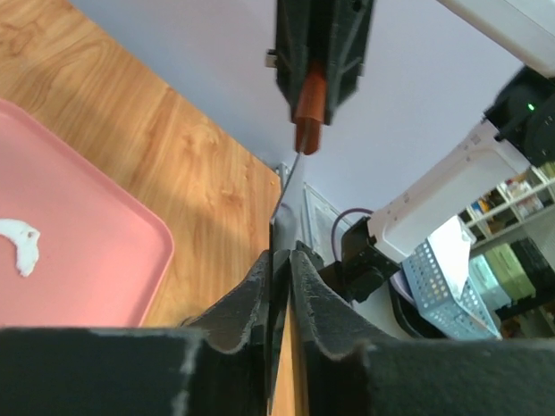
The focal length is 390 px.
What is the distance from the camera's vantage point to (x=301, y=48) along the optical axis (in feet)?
0.821

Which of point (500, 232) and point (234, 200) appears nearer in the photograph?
point (234, 200)

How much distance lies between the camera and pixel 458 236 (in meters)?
0.973

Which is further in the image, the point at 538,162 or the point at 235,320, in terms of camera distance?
the point at 538,162

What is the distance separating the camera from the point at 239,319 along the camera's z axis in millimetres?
83

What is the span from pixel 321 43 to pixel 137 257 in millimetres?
258

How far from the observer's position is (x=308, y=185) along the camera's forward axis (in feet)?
2.757

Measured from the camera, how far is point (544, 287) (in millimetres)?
3491

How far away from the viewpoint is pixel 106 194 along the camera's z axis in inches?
15.55

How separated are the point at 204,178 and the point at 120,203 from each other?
6.37 inches

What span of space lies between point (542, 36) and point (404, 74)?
347mm

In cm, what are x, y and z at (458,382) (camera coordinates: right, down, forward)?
(1.5, 1.5, 3.2)

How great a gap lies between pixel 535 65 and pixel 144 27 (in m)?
0.538

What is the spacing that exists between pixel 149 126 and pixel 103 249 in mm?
222

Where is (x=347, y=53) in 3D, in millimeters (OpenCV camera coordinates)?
(47, -104, 258)

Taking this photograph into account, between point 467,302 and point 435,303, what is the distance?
0.206 m

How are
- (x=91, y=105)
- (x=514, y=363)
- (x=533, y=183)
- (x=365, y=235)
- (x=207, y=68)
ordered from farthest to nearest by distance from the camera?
1. (x=533, y=183)
2. (x=207, y=68)
3. (x=365, y=235)
4. (x=91, y=105)
5. (x=514, y=363)

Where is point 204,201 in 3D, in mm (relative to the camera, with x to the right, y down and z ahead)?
(-98, -9, 518)

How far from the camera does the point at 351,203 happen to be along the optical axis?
34.80 inches

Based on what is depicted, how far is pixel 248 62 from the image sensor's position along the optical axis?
65.2 cm

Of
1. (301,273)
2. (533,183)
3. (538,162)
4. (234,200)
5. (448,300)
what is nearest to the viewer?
(301,273)

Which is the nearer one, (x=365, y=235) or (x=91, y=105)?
(x=91, y=105)

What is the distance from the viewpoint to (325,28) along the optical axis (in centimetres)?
26.5
